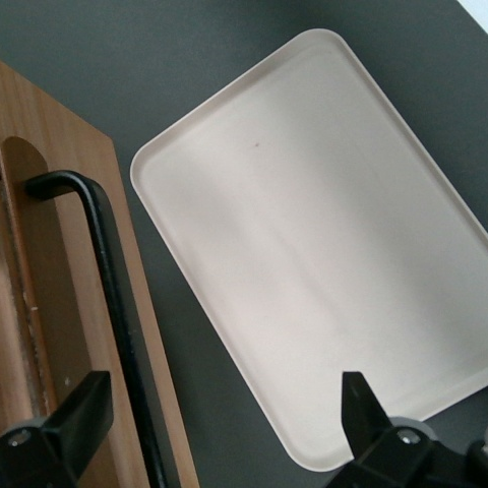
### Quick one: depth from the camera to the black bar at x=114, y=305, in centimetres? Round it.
15 centimetres

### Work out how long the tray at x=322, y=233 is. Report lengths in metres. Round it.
0.39 metres

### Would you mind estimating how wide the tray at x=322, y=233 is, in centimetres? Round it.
27 centimetres

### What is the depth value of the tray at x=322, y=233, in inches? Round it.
16 inches

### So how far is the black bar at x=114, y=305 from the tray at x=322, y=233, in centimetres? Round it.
28 centimetres

